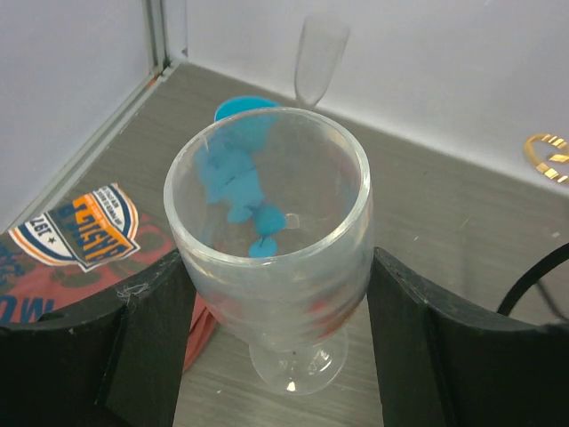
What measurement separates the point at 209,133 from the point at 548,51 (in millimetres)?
580

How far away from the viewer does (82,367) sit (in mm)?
63

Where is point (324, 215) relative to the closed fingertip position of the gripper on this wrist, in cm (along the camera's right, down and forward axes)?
(2.0, -1.7, 0.2)

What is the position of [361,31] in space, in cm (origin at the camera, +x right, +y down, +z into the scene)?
(11.9, -28.4, 53.4)

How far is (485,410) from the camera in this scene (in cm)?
6.4

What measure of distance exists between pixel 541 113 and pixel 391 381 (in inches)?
24.75

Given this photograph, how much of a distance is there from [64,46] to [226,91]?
24.8 centimetres

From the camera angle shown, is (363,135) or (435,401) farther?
(363,135)

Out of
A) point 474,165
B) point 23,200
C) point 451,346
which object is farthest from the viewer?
point 474,165

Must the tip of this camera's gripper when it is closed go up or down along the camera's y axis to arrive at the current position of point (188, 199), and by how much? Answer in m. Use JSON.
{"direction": "up", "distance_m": 0.022}

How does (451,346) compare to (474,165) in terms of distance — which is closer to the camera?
(451,346)

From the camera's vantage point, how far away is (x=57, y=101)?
1.518 ft

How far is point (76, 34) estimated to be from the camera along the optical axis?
17.79 inches

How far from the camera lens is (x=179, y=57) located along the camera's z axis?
0.651m

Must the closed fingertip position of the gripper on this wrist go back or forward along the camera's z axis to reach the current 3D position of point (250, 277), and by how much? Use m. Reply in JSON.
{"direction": "back", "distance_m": 0.050}

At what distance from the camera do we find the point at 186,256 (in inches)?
4.26

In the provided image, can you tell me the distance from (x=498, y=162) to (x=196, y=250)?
27.23 inches

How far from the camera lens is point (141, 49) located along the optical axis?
0.608m

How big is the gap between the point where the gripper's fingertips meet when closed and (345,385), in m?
0.290

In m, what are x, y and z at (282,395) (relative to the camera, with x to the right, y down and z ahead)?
(-0.002, 0.187, 0.359)

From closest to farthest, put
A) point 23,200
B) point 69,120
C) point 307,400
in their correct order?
1. point 307,400
2. point 23,200
3. point 69,120

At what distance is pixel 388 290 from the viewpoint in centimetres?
11.3

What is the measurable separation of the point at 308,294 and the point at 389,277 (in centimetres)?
2.7

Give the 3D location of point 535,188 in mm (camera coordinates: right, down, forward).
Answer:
(455, -49, 624)

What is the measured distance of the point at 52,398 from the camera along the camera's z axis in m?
0.060

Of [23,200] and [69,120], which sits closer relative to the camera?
[23,200]

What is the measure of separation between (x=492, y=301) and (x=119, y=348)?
0.516 meters
